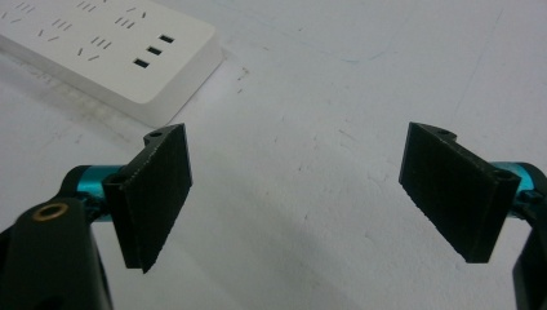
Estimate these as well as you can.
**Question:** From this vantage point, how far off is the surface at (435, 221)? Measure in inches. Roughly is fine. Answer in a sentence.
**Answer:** The distance between the lens and the surface at (435, 221) is 4 inches.

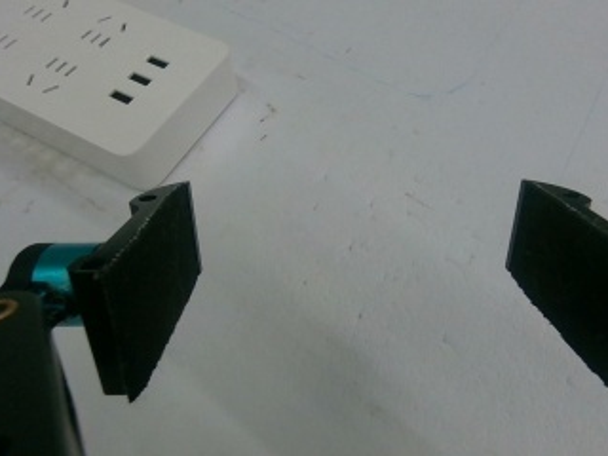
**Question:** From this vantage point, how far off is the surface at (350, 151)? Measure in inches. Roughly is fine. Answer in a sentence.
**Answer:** The distance between the lens and the surface at (350, 151) is 9 inches.

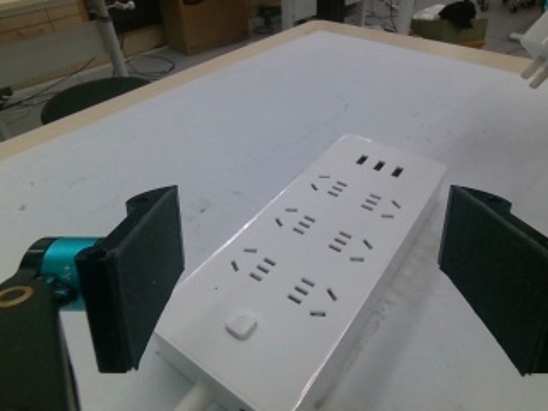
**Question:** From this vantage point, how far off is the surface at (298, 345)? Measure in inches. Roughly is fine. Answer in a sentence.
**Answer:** The distance between the lens and the surface at (298, 345) is 7 inches.

